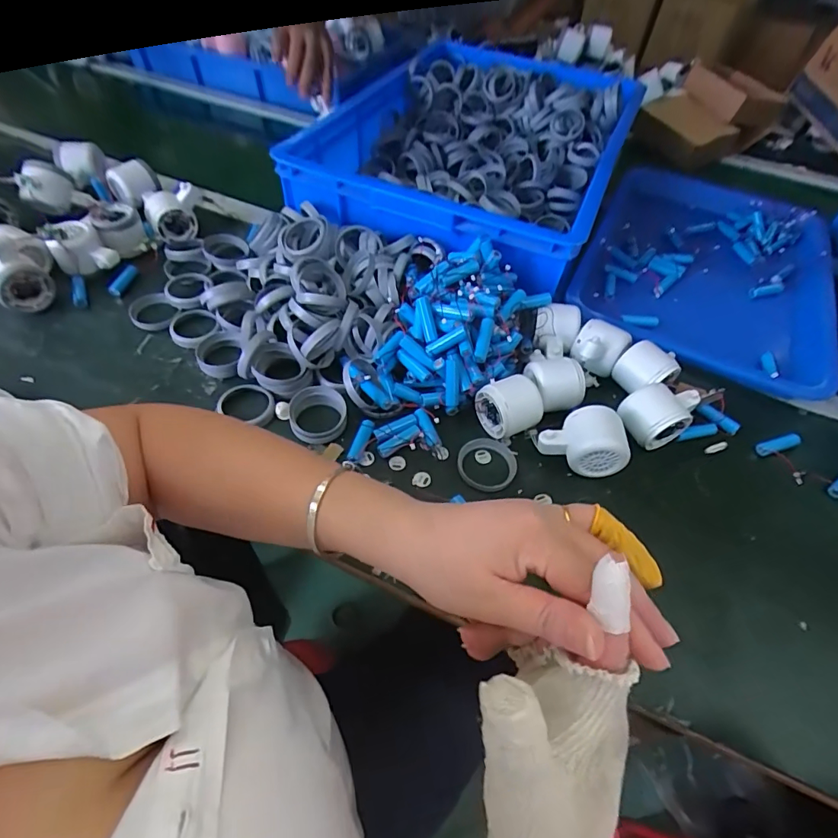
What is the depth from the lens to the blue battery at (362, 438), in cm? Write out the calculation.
Edges: (370, 420), (350, 462)
True size parallel to the image plane ≈ 4.8 cm
Size in pixels = √((370 - 350)² + (462 - 420)²) = 47 px
Focal length ≈ 480 px
Depth = focal length × true size / size in pixels = 480 × 4.8 / 47 = 49.0 cm
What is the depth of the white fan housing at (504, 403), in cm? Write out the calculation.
Edges: (478, 420), (539, 392)
True size parallel to the image plane ≈ 7.0 cm
Size in pixels = √((539 - 478)² + (420 - 392)²) = 67 px
Depth = focal length × true size / size in pixels = 480 × 7.0 / 67 = 50.1 cm
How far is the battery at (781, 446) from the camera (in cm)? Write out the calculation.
Edges: (754, 452), (800, 438)
True size parallel to the image plane ≈ 5.2 cm
Size in pixels = √((800 - 754)² + (452 - 438)²) = 48 px
Depth = focal length × true size / size in pixels = 480 × 5.2 / 48 = 52.0 cm
